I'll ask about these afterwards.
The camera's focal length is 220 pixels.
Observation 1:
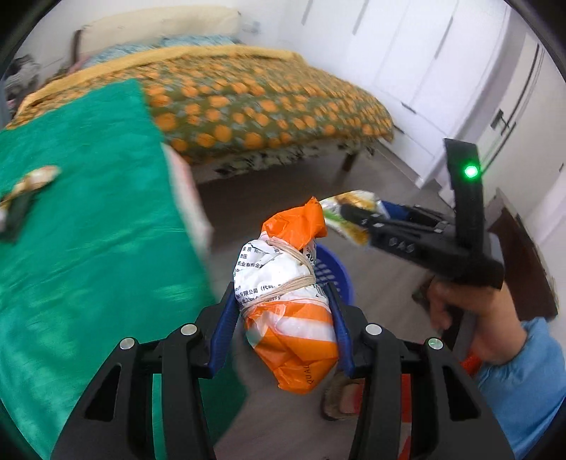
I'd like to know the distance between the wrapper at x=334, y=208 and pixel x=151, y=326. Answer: 8.4 inches.
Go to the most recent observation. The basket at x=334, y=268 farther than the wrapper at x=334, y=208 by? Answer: 10.2 inches.
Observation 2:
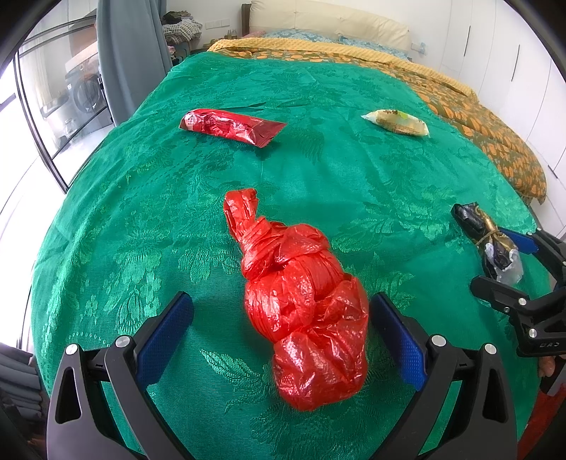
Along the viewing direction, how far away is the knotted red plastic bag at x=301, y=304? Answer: 3.2 inches.
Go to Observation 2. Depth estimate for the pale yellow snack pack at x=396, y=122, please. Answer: 9.3 inches.
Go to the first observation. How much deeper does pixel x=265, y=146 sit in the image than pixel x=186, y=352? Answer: 20.1 inches.
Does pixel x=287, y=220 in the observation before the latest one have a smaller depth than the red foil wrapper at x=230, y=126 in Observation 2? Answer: Yes.
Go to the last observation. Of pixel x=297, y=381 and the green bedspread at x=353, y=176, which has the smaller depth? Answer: Pixel x=297, y=381.
